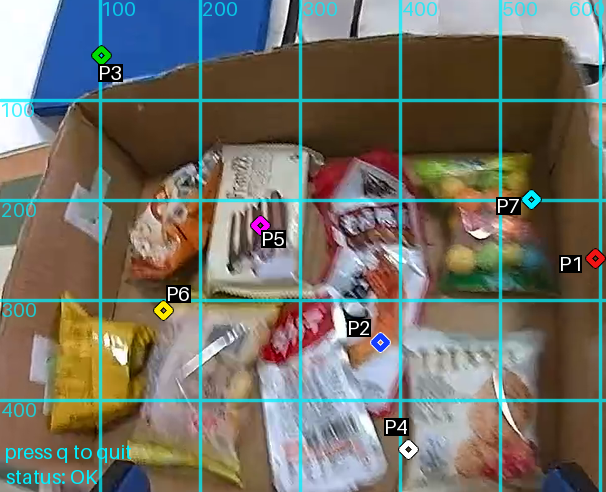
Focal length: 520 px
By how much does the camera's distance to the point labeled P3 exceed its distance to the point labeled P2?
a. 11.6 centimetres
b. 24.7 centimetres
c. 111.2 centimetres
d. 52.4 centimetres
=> d
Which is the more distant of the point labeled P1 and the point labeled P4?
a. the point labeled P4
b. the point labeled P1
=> a
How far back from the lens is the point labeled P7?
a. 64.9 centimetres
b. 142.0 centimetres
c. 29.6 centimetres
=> c
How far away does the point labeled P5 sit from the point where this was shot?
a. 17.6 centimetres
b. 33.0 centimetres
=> b
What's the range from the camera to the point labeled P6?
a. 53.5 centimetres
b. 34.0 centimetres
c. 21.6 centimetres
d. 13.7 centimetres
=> b
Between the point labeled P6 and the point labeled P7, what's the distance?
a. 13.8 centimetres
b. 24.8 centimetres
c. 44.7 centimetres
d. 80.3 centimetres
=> b
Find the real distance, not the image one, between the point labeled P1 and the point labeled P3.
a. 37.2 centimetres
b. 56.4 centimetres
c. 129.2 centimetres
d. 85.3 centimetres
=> d
